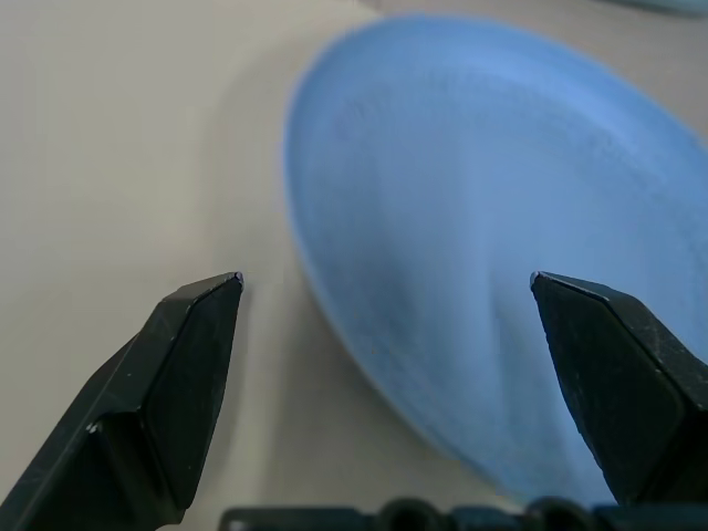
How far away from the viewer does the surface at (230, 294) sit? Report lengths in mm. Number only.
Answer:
97
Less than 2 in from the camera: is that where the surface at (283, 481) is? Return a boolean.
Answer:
False
